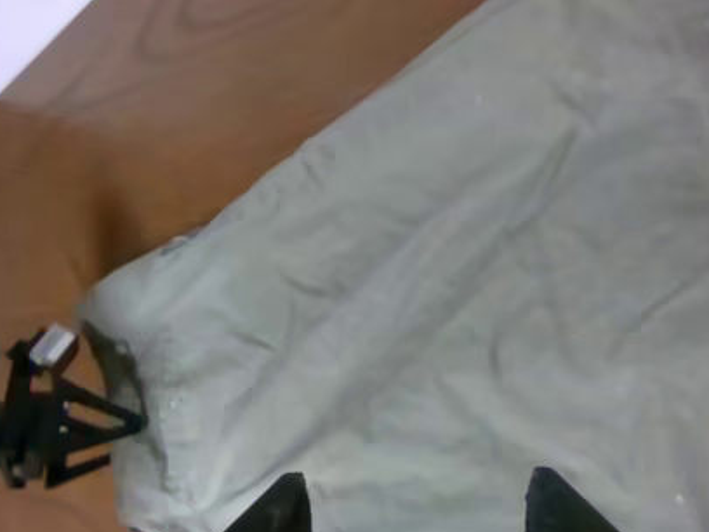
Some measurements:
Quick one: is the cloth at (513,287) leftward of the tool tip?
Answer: No
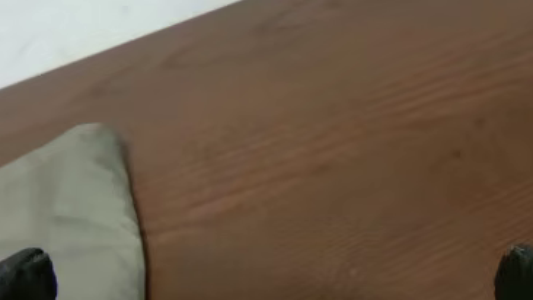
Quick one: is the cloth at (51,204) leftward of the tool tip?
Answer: Yes
